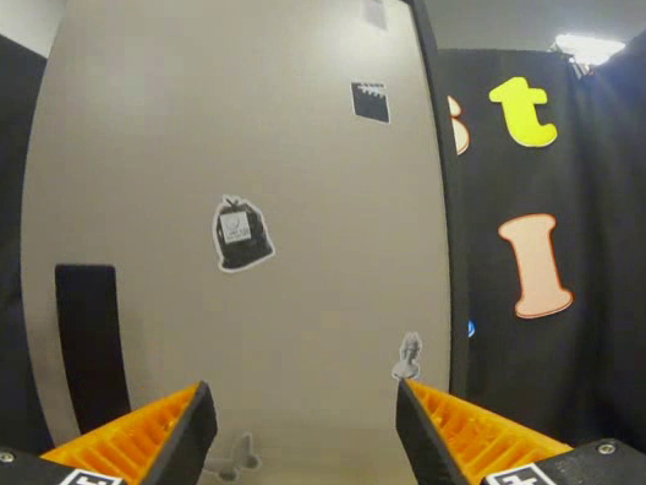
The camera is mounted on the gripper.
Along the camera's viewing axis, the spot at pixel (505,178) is 962 millimetres out.
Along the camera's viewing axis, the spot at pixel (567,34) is 1551 millimetres out.
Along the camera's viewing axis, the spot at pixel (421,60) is 396 millimetres out.
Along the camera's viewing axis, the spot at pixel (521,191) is 942 millimetres out.
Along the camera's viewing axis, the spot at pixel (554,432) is 754 millimetres out.
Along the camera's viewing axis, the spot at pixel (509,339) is 824 millimetres out.
